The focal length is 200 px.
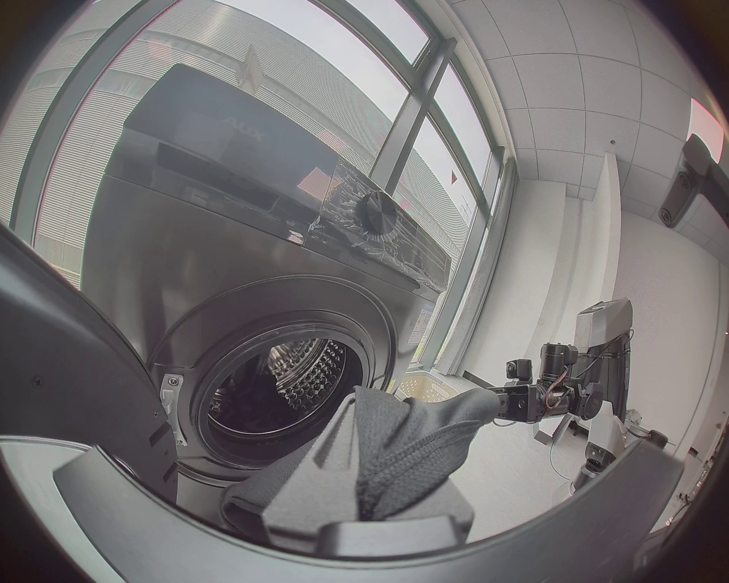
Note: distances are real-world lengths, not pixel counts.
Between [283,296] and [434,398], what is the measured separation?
1.051 meters

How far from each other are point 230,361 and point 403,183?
49.09 inches

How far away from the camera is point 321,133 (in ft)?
2.436

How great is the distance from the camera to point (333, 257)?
241 mm

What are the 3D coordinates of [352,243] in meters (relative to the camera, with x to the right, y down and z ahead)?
(-0.015, -0.062, 0.248)

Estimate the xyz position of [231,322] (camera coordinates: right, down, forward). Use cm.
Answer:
(-14.6, 3.4, 19.1)

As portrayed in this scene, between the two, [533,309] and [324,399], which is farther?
[533,309]

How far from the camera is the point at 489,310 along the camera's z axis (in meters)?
2.140

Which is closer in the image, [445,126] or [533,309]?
[445,126]

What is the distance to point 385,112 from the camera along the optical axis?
36.60 inches

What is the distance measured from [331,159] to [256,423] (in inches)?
20.03

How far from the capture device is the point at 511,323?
6.434ft

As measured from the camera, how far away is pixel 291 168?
17.1cm

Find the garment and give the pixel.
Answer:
[411,447]

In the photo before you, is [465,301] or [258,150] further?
[465,301]

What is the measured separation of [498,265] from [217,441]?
2.743 metres

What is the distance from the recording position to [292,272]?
0.218 metres

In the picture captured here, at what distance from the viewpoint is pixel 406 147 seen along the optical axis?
2.982 feet
